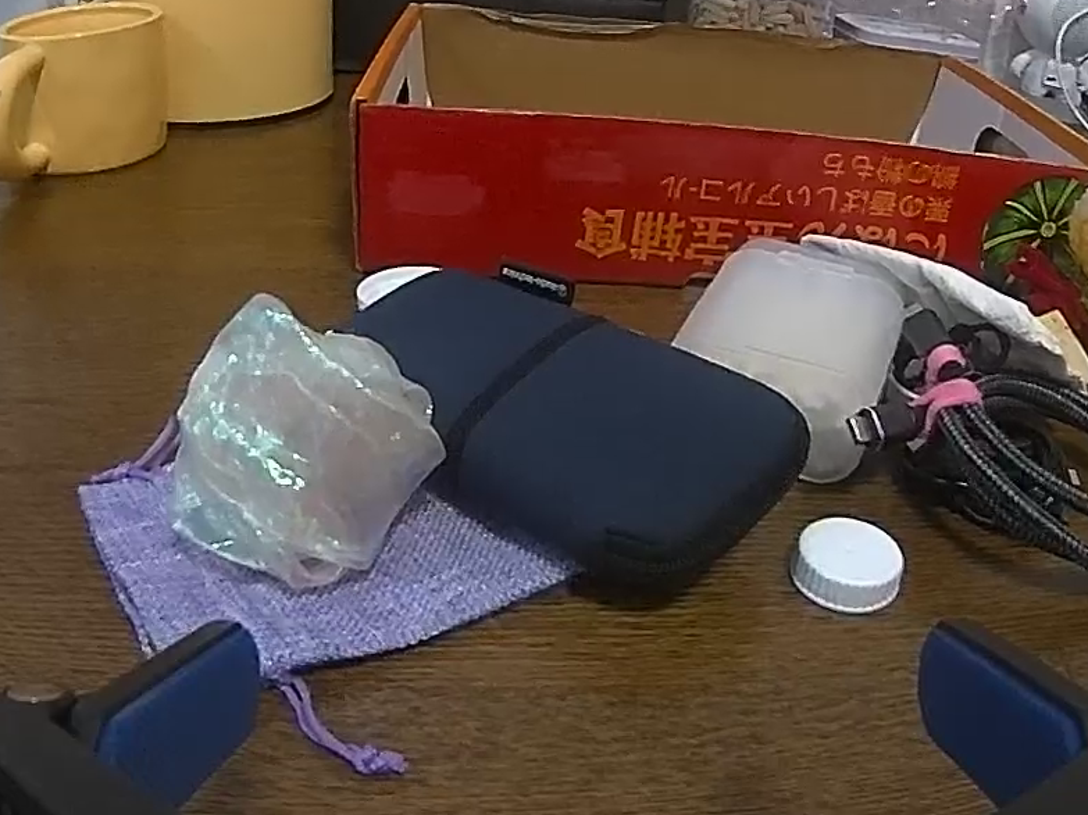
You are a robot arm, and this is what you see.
- After a horizontal flip (left swapped with right), which half of the image would the plastic bag at 307,439 be in, left or right?
A. left
B. right
- B
- Does a band rising from the image's bottom edge touch the lilac knitted pouch at 439,571 before it touches the navy pouch at 594,439?
A. no
B. yes
- B
